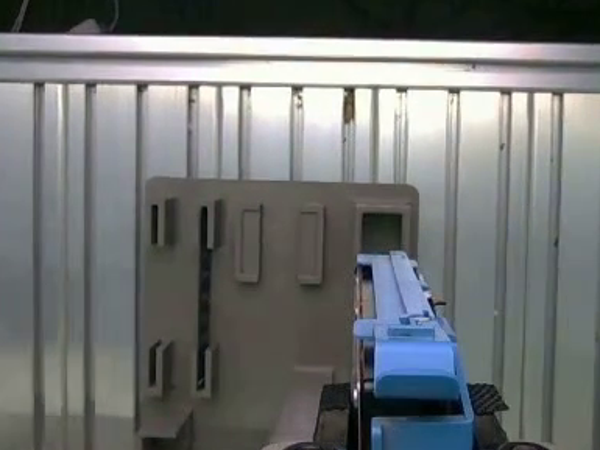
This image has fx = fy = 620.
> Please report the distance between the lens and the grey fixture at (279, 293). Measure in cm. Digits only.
47.8
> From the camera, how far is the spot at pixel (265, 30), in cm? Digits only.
130.8
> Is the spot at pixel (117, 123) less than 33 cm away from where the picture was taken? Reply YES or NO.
NO.
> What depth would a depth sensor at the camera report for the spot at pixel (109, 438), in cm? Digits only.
51.6
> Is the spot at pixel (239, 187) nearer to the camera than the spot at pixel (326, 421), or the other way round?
spot at pixel (326, 421)
